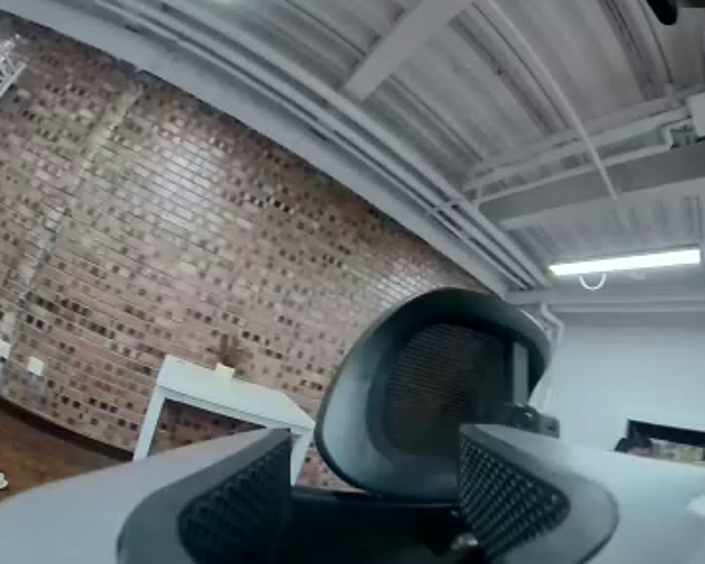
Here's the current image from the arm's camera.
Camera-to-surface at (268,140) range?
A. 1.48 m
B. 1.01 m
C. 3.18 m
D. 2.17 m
D

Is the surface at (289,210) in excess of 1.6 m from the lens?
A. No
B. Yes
B

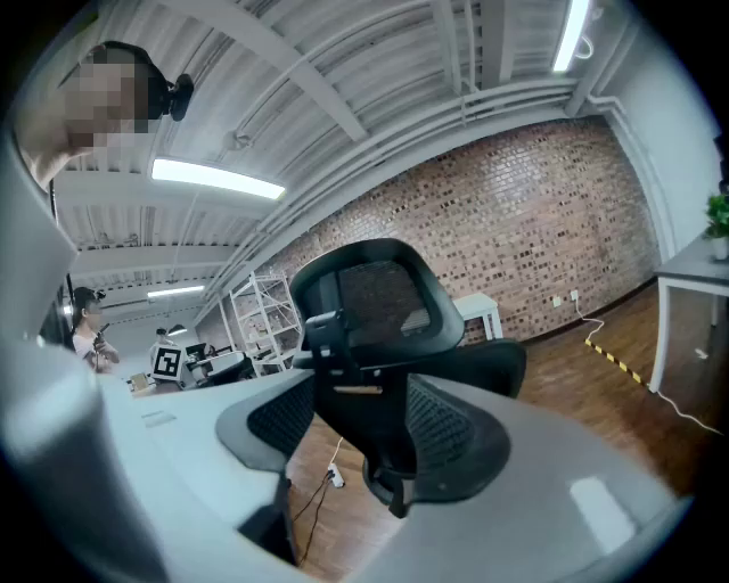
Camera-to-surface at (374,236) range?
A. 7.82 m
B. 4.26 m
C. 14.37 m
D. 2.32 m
D

